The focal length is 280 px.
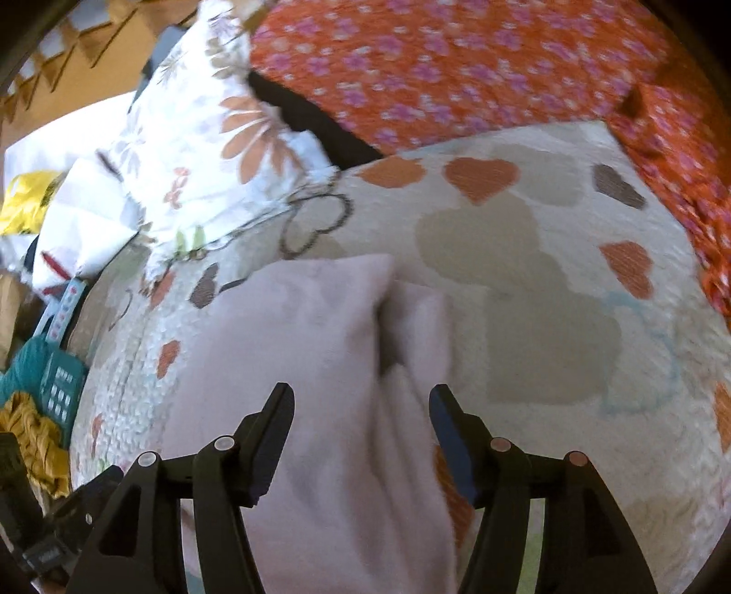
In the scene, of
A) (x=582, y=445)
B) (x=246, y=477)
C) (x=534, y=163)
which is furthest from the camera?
(x=534, y=163)

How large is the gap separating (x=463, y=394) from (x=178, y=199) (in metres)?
0.468

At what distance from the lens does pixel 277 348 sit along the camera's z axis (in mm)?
197

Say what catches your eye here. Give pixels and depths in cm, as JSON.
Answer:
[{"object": "garment", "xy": [292, 365], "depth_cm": 18.5}]

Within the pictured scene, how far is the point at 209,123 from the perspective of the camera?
0.280 metres

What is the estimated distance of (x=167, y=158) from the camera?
1.052 ft

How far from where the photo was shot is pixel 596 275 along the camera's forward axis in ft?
0.529

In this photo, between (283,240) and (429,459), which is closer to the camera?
(429,459)

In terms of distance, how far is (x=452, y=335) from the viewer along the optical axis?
188 millimetres

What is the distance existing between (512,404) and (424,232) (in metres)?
0.163

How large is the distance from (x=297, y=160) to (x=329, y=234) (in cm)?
15.7

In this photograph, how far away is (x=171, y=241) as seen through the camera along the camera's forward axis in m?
0.416

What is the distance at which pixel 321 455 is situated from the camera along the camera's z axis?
0.147m

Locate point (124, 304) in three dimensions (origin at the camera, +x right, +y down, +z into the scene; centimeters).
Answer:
(-54.4, -2.4, 47.7)

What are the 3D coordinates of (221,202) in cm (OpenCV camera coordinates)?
(-20.6, -16.6, 35.5)

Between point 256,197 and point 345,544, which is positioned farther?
point 256,197

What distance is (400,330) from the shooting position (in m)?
0.187

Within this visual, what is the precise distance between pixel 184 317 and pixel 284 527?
1.072 ft
